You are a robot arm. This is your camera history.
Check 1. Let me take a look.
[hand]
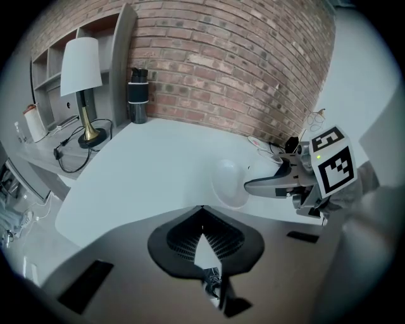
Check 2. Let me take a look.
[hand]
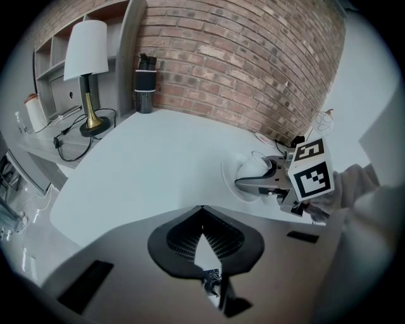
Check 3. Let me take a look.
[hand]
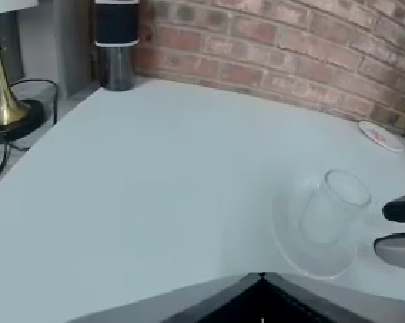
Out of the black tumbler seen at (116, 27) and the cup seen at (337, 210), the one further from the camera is the black tumbler.
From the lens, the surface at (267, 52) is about 486 millimeters away.
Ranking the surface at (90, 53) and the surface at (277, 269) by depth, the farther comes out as the surface at (90, 53).
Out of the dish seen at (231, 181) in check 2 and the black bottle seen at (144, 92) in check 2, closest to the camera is the dish.
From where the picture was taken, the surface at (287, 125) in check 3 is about 451 millimeters away.
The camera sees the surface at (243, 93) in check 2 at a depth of 435 millimeters.
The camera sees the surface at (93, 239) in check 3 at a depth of 210 millimeters.
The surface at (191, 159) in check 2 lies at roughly 251 millimeters from the camera.
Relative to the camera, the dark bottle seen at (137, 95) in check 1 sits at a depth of 310 millimeters.
